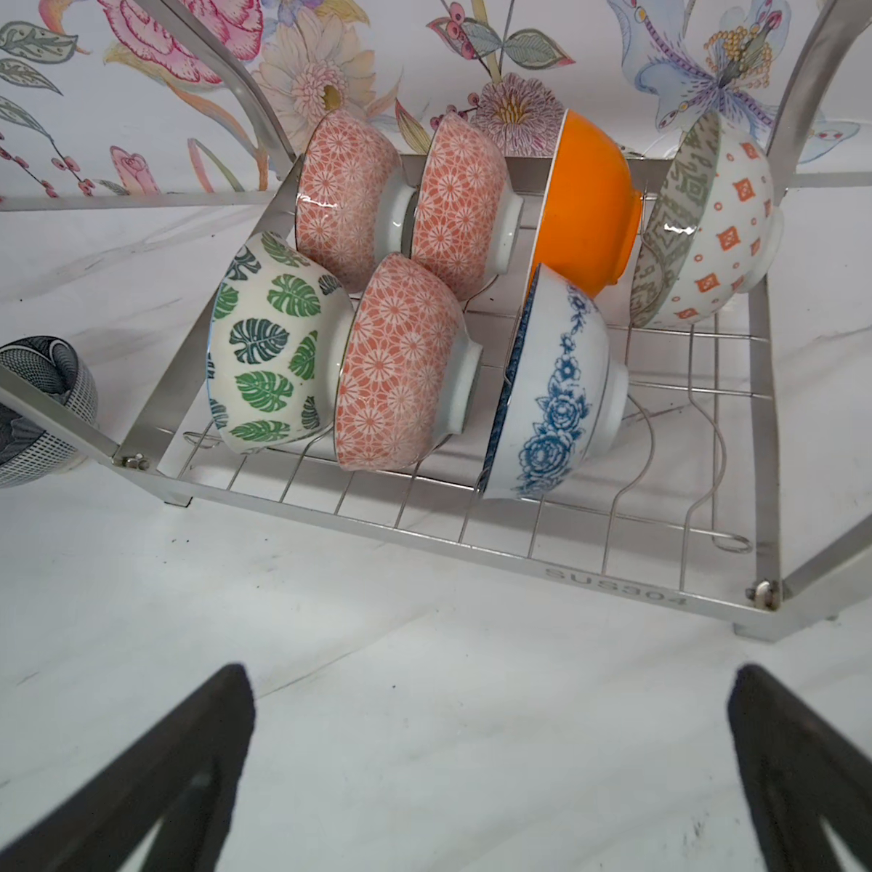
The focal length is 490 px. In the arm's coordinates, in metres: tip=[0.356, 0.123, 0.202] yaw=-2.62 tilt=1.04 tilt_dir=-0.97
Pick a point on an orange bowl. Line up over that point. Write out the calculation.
Orange bowl: at (588, 225)
Spot straight below the gripper: (542, 733)
Error right in the image ≈ 0.044 m
Error up in the image ≈ 0.219 m
Image right, in the arm's axes = (cos(yaw), sin(yaw)) = (cos(-2.62), sin(-2.62)) = (-0.867, -0.498)
Image up, in the arm's axes = (-sin(yaw), cos(yaw)) = (0.498, -0.867)
Move = error right · image right + error up · image up = 0.044 · (-0.867, -0.498) + 0.219 · (0.498, -0.867) = (0.071, -0.212) m
Target = tip + move = (0.356, 0.123) + (0.071, -0.212) = (0.427, -0.089) m
Distance to move = √(0.071² + (-0.212)²) = 0.224 m
Lined up before the move (within 0.02 m)? 0.224 ≥ 0.02, so no
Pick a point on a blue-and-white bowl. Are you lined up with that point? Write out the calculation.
Blue-and-white bowl: at (559, 407)
Spot straight below the gripper: (542, 733)
Error right in the image ≈ 0.020 m
Error up in the image ≈ 0.107 m
Image right, in the arm's axes = (cos(yaw), sin(yaw)) = (cos(-2.62), sin(-2.62)) = (-0.867, -0.498)
Image up, in the arm's axes = (-sin(yaw), cos(yaw)) = (0.498, -0.867)
Move = error right · image right + error up · image up = 0.020 · (-0.867, -0.498) + 0.107 · (0.498, -0.867) = (0.036, -0.103) m
Target = tip + move = (0.356, 0.123) + (0.036, -0.103) = (0.392, 0.020) m
Distance to move = √(0.036² + (-0.103)²) = 0.109 m
Lined up (within 0.02 m)? 0.109 ≥ 0.02, so no
